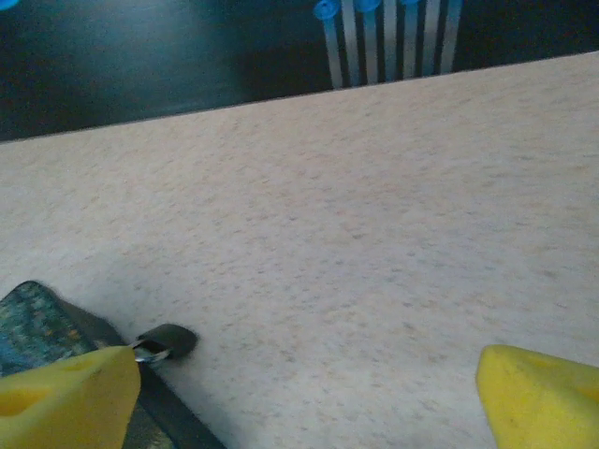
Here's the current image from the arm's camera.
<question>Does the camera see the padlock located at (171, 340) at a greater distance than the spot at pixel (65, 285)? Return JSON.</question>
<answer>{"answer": false}</answer>
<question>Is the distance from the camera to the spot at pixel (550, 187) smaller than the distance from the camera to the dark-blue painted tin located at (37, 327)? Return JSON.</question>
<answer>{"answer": false}</answer>
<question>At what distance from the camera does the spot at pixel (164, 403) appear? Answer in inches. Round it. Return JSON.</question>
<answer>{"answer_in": 9}</answer>
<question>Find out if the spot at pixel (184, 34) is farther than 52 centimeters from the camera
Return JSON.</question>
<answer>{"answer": false}</answer>
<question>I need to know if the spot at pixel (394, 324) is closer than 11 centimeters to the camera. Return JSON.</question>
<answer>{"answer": false}</answer>
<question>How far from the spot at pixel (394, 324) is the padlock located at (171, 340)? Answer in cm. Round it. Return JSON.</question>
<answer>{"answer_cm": 16}</answer>
